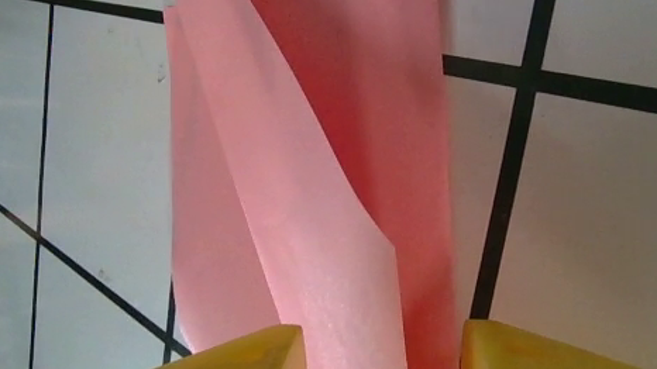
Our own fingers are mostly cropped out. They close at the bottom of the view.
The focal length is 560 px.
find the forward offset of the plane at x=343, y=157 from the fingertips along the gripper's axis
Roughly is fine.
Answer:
Approximately 2 inches.
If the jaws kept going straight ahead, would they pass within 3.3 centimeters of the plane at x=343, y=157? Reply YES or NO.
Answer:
YES
